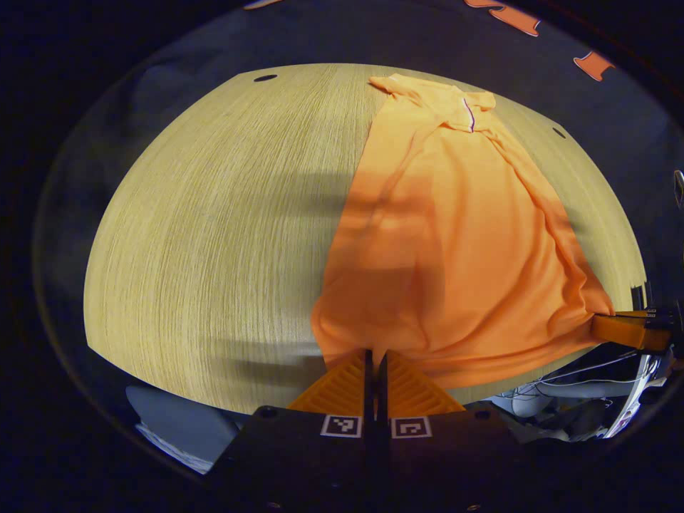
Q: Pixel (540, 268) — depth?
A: Looks like 16.3 centimeters.
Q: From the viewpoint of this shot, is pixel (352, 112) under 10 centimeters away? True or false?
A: false
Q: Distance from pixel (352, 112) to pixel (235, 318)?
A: About 32.1 centimeters, straight-line.
